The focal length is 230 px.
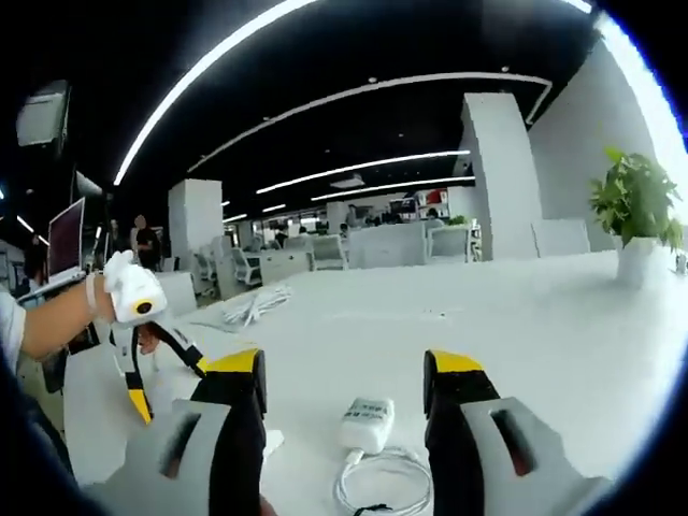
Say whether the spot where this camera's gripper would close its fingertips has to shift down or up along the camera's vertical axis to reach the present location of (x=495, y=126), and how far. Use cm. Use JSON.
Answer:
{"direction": "up", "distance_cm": 157.3}

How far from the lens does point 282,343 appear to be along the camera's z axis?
379 millimetres

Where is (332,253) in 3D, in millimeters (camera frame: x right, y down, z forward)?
(-140, -26, 2705)

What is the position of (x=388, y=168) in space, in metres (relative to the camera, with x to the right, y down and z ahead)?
(0.932, -1.841, 4.506)

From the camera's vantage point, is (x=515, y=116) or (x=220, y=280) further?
(x=220, y=280)

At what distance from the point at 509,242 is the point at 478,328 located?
243.4 cm

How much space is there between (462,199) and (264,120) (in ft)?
13.816

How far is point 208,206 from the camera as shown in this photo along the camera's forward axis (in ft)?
13.570

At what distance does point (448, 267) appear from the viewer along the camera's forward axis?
858mm

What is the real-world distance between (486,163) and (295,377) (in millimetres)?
2749

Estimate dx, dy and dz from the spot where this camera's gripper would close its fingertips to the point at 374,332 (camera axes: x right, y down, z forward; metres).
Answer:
(0.042, 0.083, 0.260)

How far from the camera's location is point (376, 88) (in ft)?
7.508

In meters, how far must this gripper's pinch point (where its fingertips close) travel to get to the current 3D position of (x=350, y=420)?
0.076

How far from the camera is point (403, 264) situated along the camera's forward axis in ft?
3.982

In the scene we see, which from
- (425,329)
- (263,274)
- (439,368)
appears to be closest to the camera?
(439,368)

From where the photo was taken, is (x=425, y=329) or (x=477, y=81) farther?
(x=477, y=81)

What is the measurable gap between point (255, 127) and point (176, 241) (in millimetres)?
2970

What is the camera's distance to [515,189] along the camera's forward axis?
1.969m

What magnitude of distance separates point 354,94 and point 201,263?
396.2 cm

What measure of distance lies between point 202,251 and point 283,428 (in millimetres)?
4705

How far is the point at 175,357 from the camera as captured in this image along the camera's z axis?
1.006ft

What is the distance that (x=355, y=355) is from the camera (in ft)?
1.040

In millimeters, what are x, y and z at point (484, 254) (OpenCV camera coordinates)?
(1781, -14, 2514)

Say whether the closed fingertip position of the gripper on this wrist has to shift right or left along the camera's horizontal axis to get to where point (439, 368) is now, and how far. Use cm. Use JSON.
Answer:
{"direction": "right", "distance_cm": 3.0}

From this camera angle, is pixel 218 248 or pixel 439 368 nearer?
pixel 439 368

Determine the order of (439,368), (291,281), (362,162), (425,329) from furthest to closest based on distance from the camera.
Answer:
(362,162) → (291,281) → (425,329) → (439,368)

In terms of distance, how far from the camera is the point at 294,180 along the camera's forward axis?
184.88 inches
